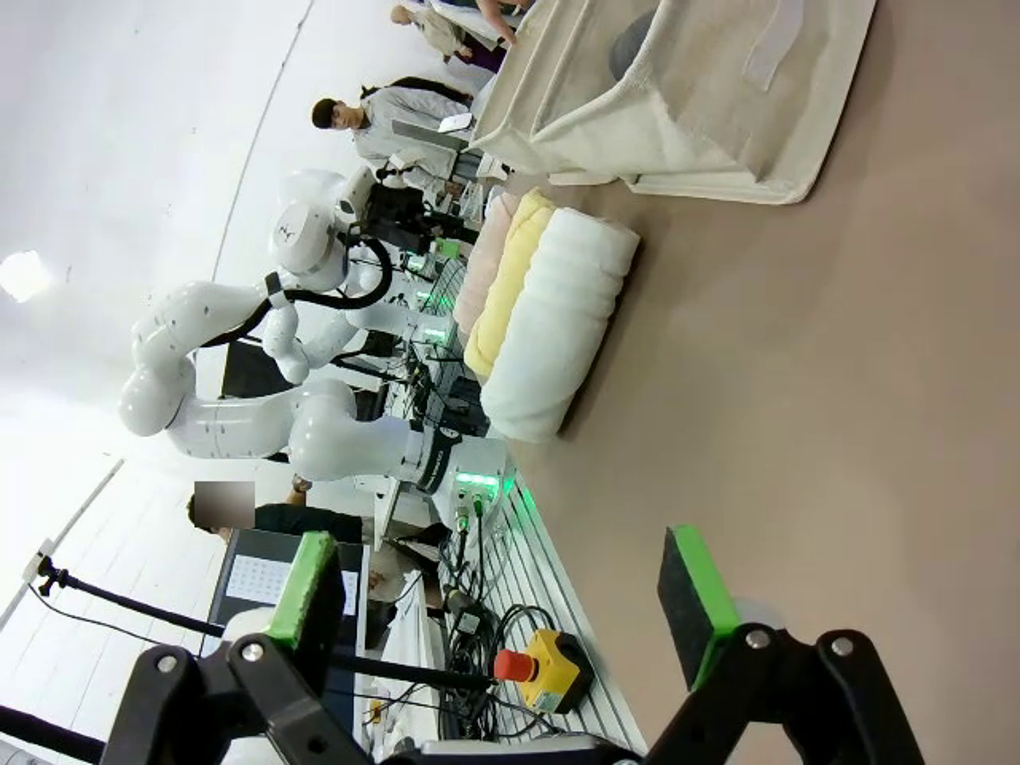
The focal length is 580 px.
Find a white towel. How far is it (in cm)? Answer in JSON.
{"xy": [582, 258], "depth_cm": 47.5}
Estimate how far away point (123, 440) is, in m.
4.053
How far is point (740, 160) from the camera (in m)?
0.293
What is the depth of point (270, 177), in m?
4.264
